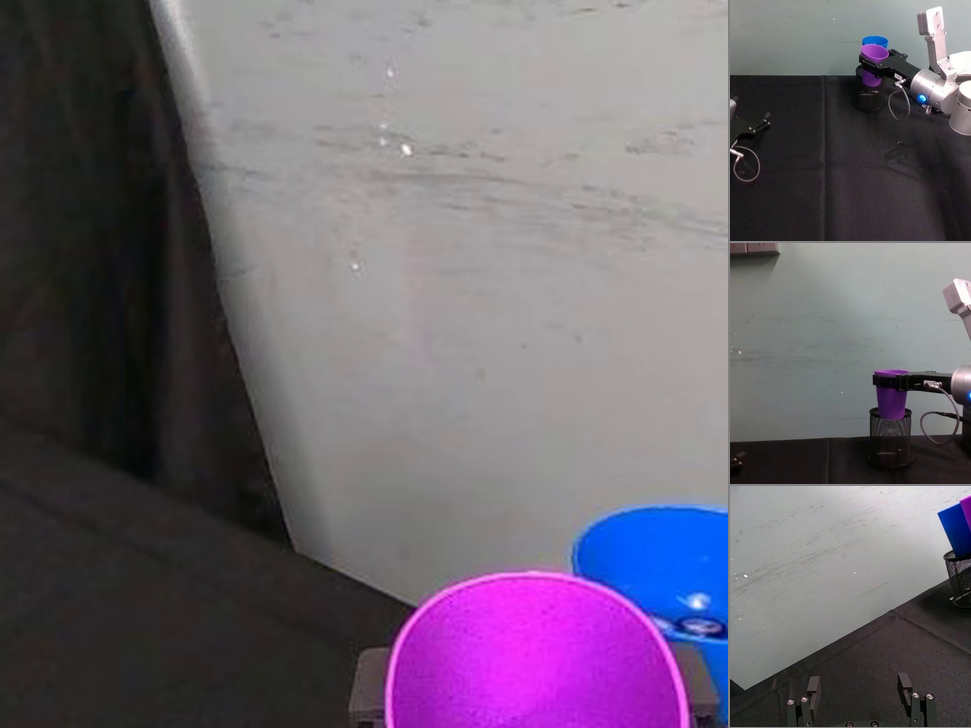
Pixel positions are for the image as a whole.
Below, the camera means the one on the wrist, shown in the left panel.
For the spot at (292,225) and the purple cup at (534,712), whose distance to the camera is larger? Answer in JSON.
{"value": "spot at (292,225)"}
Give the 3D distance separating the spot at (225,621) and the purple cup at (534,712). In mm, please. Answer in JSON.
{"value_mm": 341}
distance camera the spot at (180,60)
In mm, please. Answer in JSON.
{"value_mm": 872}
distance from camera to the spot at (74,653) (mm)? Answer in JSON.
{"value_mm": 476}
